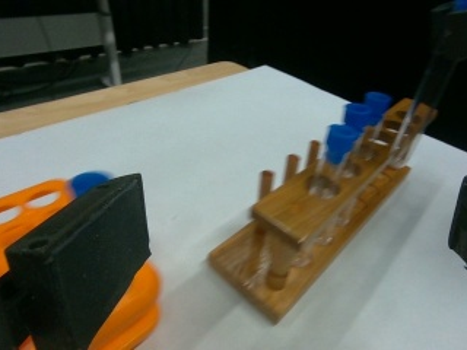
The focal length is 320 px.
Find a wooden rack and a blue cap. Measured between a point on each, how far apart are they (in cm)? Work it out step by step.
Wooden rack: pixel (292, 215), depth ≈ 17.2 cm
Blue cap: pixel (342, 136), depth ≈ 17.4 cm
Difference across the image ≈ 5.1 cm
Depth difference = 17.4 − 17.2 = 0.2 cm
Distance = √(difference across the image² + depth difference²) = √(5.1² + 0.2²) = 5.1 cm
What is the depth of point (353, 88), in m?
1.031
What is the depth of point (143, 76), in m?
1.944
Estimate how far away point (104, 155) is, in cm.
32.5
